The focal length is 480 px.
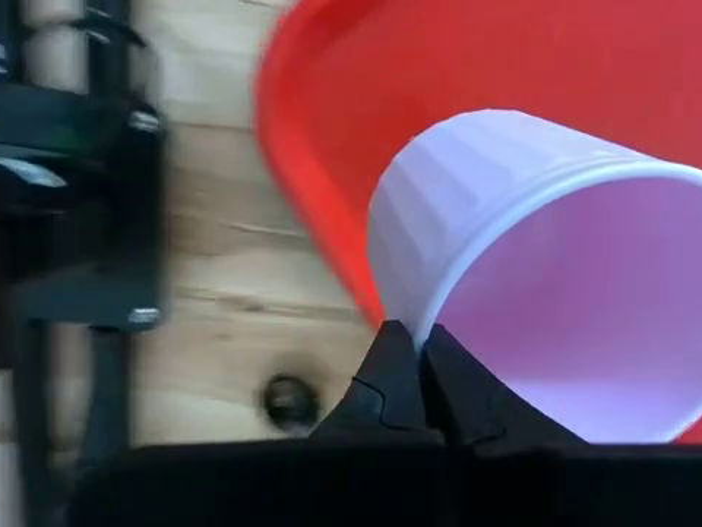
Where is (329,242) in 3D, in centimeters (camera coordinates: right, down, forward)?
(-1.1, -1.2, 26.4)

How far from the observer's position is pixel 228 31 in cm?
25.4

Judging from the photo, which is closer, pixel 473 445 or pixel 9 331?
pixel 473 445

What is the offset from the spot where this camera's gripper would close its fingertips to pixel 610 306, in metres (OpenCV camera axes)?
(0.068, -0.006, 0.041)

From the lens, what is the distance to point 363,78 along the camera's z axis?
0.832 ft

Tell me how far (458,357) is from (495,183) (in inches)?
1.65

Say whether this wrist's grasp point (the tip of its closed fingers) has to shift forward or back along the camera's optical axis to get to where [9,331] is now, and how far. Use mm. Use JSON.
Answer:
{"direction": "forward", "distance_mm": 66}

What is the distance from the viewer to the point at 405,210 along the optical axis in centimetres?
13.7

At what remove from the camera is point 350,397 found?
2.77 inches

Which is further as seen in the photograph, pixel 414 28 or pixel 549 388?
pixel 414 28

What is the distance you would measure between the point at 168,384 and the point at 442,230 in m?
0.268

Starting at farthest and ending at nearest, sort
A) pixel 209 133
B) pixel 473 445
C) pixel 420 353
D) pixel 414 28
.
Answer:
1. pixel 209 133
2. pixel 414 28
3. pixel 420 353
4. pixel 473 445

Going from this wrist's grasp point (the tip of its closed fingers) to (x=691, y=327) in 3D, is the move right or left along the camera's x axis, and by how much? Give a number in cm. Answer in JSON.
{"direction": "right", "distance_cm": 7.8}

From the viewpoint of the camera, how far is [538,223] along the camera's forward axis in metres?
0.167

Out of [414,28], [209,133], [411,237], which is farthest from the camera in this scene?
[209,133]

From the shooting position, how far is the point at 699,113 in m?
0.246

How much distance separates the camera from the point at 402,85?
0.831 ft

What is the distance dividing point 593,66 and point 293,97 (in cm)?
16.0

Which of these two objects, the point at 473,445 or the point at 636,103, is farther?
the point at 636,103

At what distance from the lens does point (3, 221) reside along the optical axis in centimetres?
19.6

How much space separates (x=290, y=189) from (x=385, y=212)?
0.114 m

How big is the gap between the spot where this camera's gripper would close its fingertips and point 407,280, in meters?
0.017

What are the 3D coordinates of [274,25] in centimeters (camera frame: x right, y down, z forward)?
(-4.0, -12.5, 25.2)

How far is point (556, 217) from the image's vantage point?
162 mm

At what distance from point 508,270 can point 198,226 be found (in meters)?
0.188

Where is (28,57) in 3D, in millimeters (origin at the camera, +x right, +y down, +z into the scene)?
(-169, -108, 259)

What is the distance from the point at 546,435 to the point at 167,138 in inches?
9.69
